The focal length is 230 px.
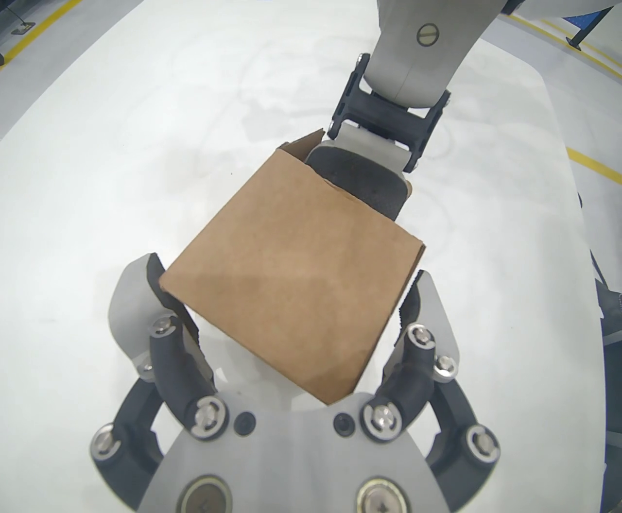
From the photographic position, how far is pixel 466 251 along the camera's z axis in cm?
20.3

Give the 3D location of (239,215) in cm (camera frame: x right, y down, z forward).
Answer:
(-2.4, -1.8, 9.7)

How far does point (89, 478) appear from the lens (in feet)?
0.381

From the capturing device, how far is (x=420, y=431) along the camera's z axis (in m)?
0.152

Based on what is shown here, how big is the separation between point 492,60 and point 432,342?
1.597 ft

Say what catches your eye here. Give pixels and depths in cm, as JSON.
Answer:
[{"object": "carton", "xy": [292, 290], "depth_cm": 8.8}]

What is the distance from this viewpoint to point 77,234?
0.530 ft

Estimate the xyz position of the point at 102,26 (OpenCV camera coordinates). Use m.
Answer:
(-0.227, -0.273, 0.237)

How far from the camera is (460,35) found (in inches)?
3.12

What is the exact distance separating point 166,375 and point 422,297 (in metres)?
0.099

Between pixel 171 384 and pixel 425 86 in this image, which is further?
pixel 425 86

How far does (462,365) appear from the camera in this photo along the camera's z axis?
0.170 m

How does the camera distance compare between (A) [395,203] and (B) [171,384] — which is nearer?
(B) [171,384]

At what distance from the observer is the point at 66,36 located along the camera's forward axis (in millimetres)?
225

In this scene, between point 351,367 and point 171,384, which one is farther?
point 351,367

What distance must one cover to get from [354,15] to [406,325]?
42.3 cm

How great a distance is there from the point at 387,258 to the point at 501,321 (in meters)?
0.164

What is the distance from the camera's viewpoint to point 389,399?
63mm
